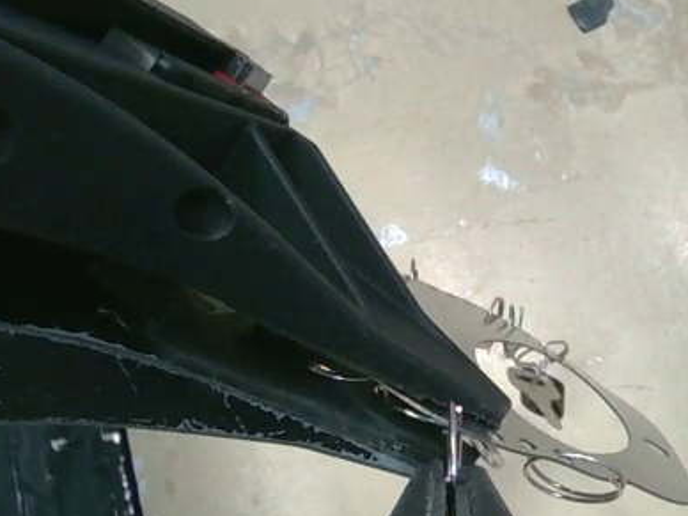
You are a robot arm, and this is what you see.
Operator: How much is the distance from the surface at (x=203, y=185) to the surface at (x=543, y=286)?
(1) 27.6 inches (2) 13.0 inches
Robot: (2)
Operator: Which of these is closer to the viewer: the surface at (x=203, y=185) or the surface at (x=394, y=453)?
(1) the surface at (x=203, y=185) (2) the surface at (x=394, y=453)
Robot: (1)
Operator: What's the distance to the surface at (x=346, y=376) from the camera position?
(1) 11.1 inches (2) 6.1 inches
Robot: (2)
